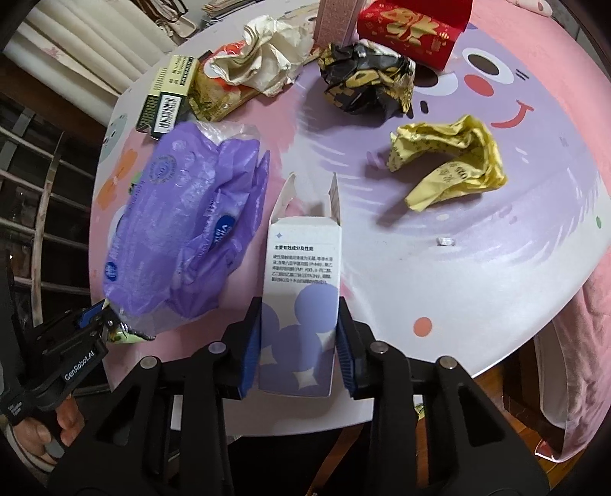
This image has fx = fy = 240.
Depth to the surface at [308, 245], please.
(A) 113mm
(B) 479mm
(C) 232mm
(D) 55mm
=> (A)
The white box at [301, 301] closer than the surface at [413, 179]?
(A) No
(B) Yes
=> (B)
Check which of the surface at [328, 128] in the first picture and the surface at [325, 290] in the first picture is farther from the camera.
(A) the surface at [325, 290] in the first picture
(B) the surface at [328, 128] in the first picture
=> (B)
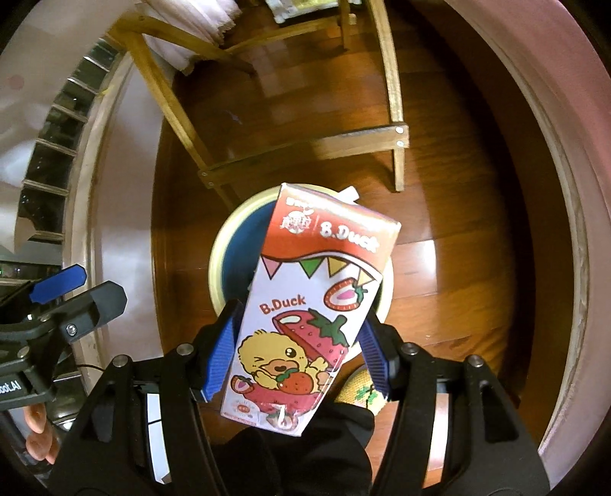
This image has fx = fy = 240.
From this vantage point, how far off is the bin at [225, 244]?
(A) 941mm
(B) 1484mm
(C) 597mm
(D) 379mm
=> (D)
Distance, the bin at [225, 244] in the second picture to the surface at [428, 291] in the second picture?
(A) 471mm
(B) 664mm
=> (A)
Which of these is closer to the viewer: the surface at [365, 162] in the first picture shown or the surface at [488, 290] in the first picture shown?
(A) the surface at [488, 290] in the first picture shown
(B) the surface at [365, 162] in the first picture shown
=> (A)
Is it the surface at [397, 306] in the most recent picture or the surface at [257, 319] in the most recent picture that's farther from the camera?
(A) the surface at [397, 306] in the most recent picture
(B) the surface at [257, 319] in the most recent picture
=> (A)
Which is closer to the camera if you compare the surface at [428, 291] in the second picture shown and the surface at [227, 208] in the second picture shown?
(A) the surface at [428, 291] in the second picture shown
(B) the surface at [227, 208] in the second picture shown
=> (A)
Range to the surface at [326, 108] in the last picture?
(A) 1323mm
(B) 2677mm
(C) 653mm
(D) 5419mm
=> (C)
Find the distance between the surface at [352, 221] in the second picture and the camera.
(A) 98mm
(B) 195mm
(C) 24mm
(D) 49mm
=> (A)
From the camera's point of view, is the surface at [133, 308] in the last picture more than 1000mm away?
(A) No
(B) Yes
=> (A)
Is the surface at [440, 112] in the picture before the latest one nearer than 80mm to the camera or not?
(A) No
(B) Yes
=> (A)
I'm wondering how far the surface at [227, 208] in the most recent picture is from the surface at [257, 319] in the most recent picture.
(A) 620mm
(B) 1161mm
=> (A)
